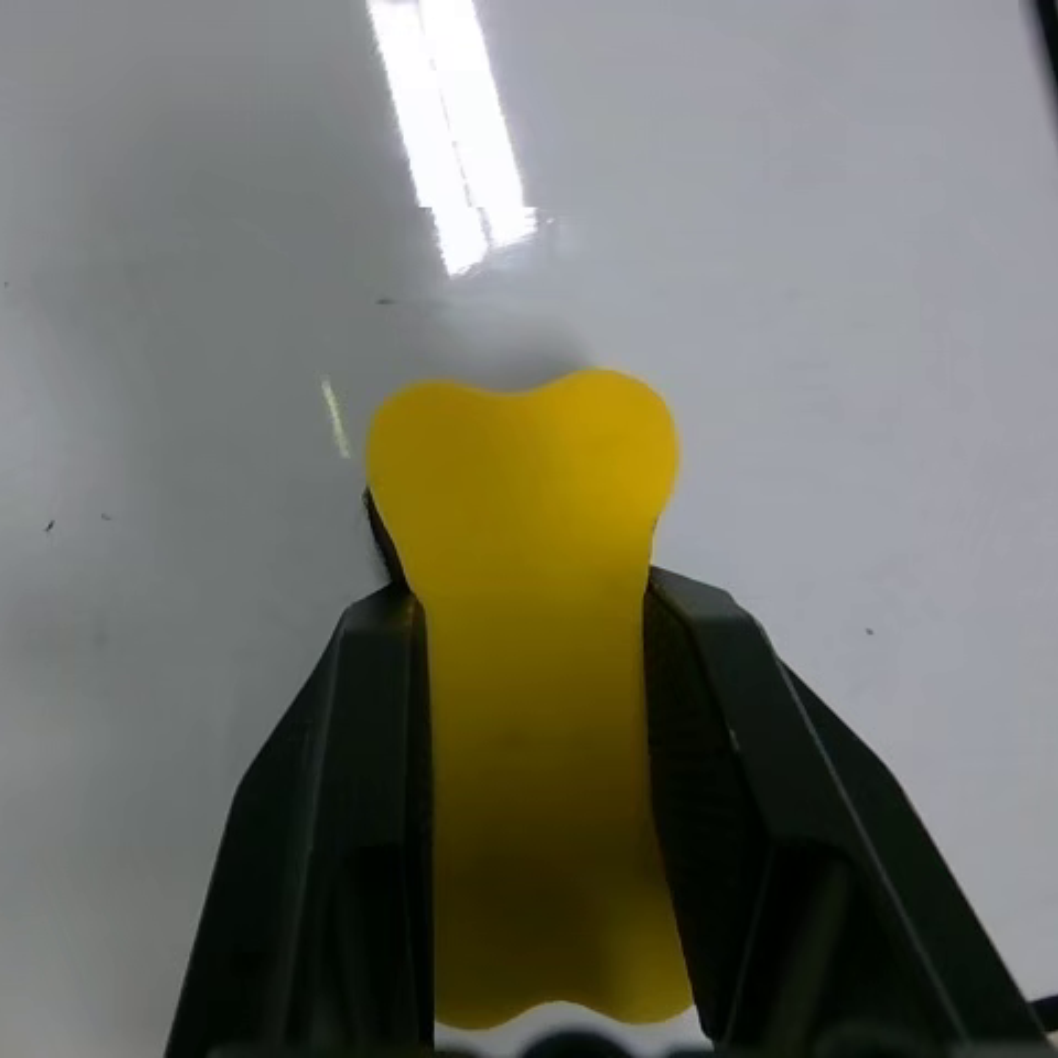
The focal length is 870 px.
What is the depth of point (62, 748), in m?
0.114
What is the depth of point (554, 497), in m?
0.089
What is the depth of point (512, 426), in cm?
9.0
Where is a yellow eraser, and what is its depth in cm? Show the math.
Pixel: (525, 664)
Endpoints: (520, 392), (535, 1007)
Apparent size = √((535 - 520)² + (1007 - 392)²) = 615 px
Real size ≈ 6.1 cm
Depth = focal length · real size / apparent size = 870 · 6.1 / 615 = 8.6 cm
